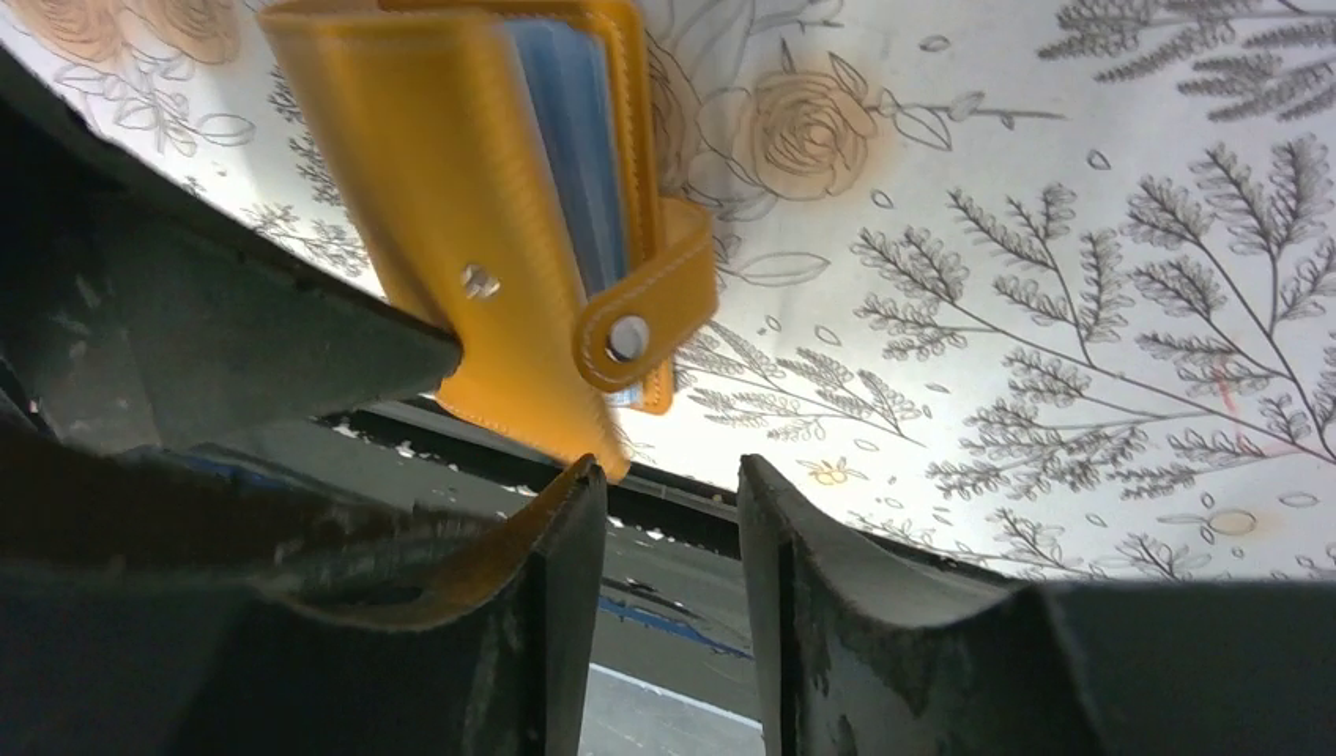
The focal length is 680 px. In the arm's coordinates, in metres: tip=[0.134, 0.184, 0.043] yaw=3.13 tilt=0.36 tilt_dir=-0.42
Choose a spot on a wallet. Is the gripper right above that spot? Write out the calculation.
Wallet: at (470, 98)
Going straight down, the gripper lands at: (722, 357)
Gap right in the image ≈ -0.039 m
Gap up in the image ≈ 0.073 m
Image right, in the arm's axes = (cos(yaw), sin(yaw)) = (cos(3.13), sin(3.13)) = (-1.000, 0.012)
Image up, in the arm's axes = (-sin(yaw), cos(yaw)) = (-0.012, -1.000)
Move = gap right · image right + gap up · image up = -0.039 · (-1.000, 0.012) + 0.073 · (-0.012, -1.000) = (0.038, -0.073) m
Goal = tip + move = (0.134, 0.184) + (0.038, -0.073) = (0.172, 0.111) m
Length of the move = √(0.038² + (-0.073)²) = 0.082 m
Lined up (within 0.02 m)? 0.082 ≥ 0.02, so no
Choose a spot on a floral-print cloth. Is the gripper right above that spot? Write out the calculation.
Floral-print cloth: at (1013, 350)
Going straight down, the gripper lands at: (722, 357)
Gap right in the image ≈ 0.066 m
Gap up in the image ≈ 0.019 m
Image right, in the arm's axes = (cos(yaw), sin(yaw)) = (cos(3.13), sin(3.13)) = (-1.000, 0.012)
Image up, in the arm's axes = (-sin(yaw), cos(yaw)) = (-0.012, -1.000)
Move = gap right · image right + gap up · image up = 0.066 · (-1.000, 0.012) + 0.019 · (-0.012, -1.000) = (-0.066, -0.018) m
Goal = tip + move = (0.134, 0.184) + (-0.066, -0.018) = (0.068, 0.166) m
Length of the move = √((-0.066)² + (-0.018)²) = 0.068 m
Lined up (within 0.02 m)? 0.068 ≥ 0.02, so no
